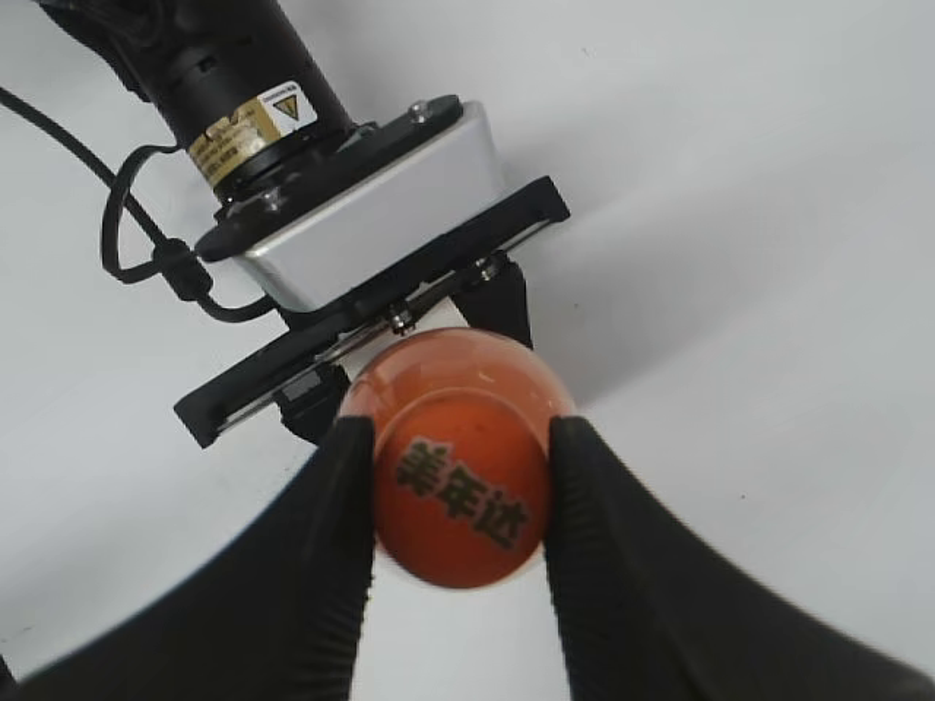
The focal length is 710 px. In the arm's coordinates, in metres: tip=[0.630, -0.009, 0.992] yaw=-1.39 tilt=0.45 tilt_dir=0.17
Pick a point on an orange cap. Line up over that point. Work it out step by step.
Orange cap: at (460, 492)
Going straight down, the gripper lands at: (463, 476)
Gap right in the image ≈ -0.001 m
Gap up in the image ≈ -0.001 m
Image right, in the arm's axes = (cos(yaw), sin(yaw)) = (cos(-1.39), sin(-1.39)) = (0.180, -0.984)
Image up, in the arm's axes = (-sin(yaw), cos(yaw)) = (0.984, 0.180)
Move = gap right × image right + gap up × image up = -0.001 × (0.180, -0.984) + (-0.001) × (0.984, 0.180) = (-0.001, 0.001) m
Target = tip + move = (0.630, -0.009) + (-0.001, 0.001) = (0.629, -0.008) m
Distance to move = √((-0.001)² + 0.001²) = 0.001 m
Already lined up (within 0.02 m)? 0.001 < 0.02, so yes
